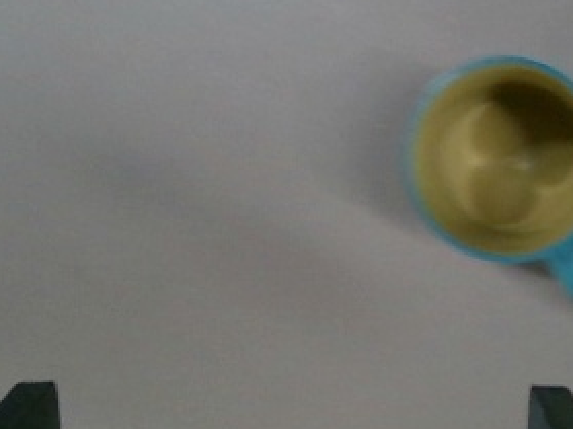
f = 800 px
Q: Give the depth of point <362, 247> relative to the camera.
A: 434 millimetres.
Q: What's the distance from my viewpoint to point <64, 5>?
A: 496 millimetres.
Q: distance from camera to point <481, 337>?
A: 414 millimetres.
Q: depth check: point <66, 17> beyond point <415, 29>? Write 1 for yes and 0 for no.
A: 1
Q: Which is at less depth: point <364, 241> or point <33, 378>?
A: Point <364, 241>.
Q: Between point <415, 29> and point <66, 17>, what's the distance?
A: 221 millimetres.
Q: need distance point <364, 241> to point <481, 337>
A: 79 millimetres.
